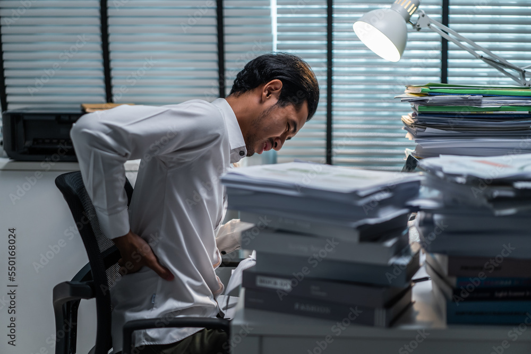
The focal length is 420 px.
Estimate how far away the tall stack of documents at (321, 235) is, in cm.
67.4
